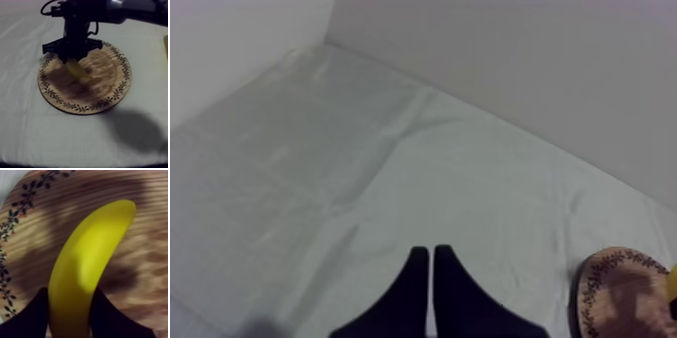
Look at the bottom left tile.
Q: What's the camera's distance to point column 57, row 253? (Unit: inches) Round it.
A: About 7 in.
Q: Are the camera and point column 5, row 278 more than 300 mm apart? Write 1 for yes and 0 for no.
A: 0
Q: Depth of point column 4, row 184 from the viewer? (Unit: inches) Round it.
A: About 7 in.
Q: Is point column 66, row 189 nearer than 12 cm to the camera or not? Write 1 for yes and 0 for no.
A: 0
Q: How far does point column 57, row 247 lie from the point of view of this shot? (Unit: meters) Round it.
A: About 0.19 m.
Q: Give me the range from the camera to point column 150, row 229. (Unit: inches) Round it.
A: About 7 in.
